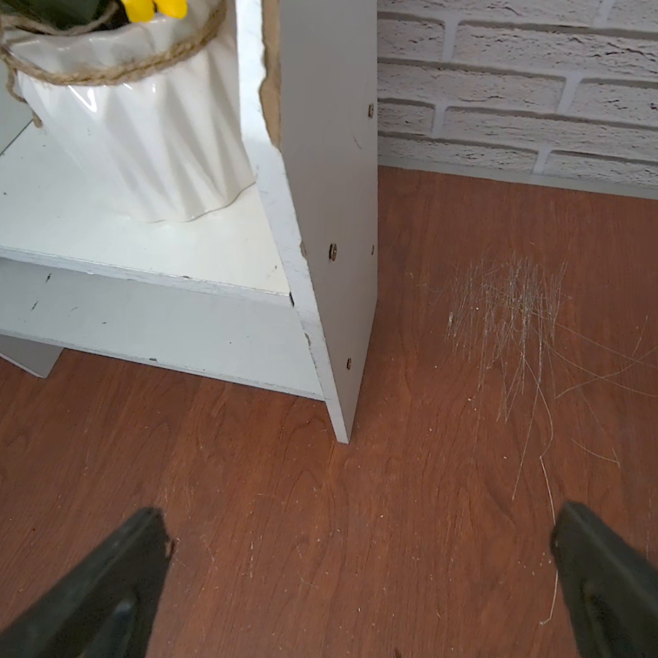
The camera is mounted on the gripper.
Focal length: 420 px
The twine sunflower pot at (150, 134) - up or down from the tool axis in the wrist image?
up
how far till the fingertips are even with the twine sunflower pot
Measure in cm. No need to be exact. Number only.
11
What direction, left or right, puts the gripper in line with the twine sunflower pot?
left
